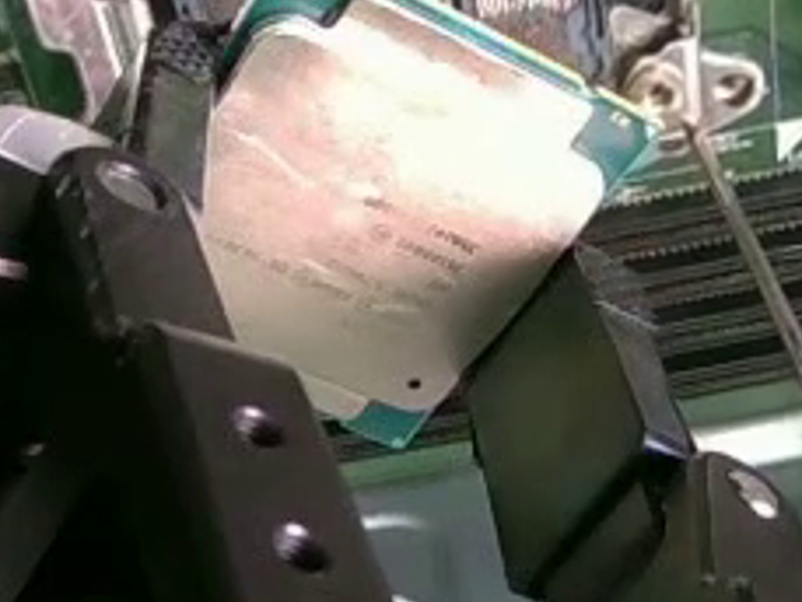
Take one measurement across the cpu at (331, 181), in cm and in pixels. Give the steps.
True size: about 4.2 cm
Edges: (208, 115), (532, 288)
Size in pixels = sqrt((532 - 208)^2 + (288 - 115)^2) = 367 px
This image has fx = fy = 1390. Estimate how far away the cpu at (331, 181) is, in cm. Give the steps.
Distance from the camera = focal length * true size / size in pixels = 1390 * 4.2 / 367 = 15.9 cm
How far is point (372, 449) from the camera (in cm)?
23.6
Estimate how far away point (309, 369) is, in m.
0.161
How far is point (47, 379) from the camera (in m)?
0.111
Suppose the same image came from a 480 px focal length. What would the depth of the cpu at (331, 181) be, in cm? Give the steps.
Distance from the camera = focal length * true size / size in pixels = 480 * 4.2 / 367 = 5.5 cm
